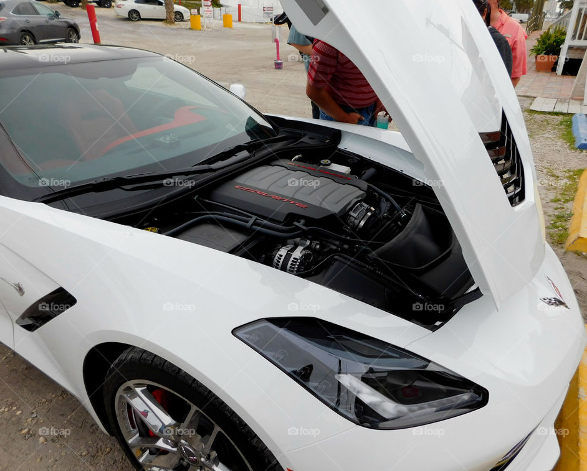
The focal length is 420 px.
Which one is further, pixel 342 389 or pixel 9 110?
pixel 9 110

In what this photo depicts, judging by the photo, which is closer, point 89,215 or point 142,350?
point 142,350

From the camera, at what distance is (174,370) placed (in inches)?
49.9

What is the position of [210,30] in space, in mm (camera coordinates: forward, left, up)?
(21934, 4282, 10625)

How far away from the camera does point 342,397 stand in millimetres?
1124

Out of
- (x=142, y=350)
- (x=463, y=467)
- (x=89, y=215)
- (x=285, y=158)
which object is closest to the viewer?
(x=463, y=467)

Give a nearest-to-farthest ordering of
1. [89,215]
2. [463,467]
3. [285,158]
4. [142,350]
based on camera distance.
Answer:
1. [463,467]
2. [142,350]
3. [89,215]
4. [285,158]

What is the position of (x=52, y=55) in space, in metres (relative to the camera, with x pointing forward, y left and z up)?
(2.13, 1.21, 0.91)

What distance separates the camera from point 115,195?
5.51 ft

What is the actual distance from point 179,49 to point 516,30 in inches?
538

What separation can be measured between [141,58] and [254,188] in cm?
119

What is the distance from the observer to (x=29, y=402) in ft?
6.48

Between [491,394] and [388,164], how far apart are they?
4.71 feet

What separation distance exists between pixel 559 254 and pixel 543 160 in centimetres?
225

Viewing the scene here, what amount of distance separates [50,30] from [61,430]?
14.4m

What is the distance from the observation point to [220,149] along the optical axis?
6.77 ft

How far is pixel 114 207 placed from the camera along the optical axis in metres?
1.63

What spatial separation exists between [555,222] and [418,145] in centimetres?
300

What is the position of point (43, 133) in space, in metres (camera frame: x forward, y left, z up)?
(1.80, 1.06, 0.44)

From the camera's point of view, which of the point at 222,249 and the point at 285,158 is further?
the point at 285,158

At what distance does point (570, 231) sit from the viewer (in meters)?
3.28

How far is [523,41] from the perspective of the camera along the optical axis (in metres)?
3.73

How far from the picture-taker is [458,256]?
1.62 meters
